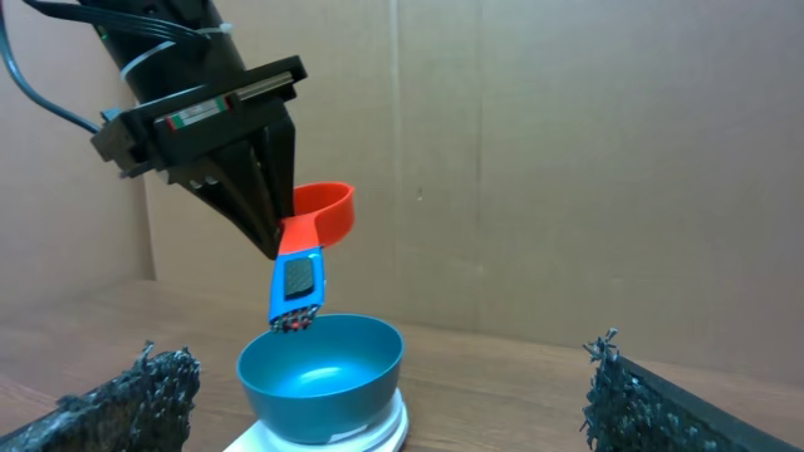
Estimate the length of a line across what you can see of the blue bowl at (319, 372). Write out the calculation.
Real size ≈ 15.4 cm
Edges: (250, 401), (403, 354)
Apparent size = √((403 − 250)² + (401 − 354)²) = 160 px
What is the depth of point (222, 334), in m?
0.696
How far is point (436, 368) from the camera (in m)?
0.563
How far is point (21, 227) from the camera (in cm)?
78.3
